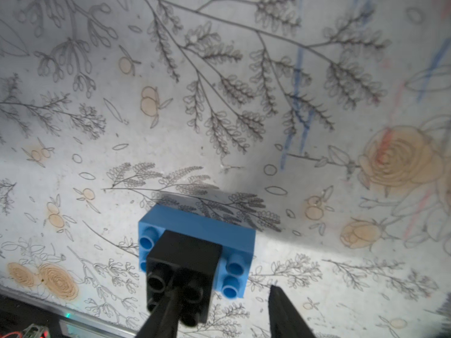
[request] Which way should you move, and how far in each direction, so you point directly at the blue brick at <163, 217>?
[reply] Left by 3.5 cm, up by 1.9 cm
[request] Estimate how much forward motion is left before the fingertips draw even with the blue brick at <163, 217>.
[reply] 3.2 cm
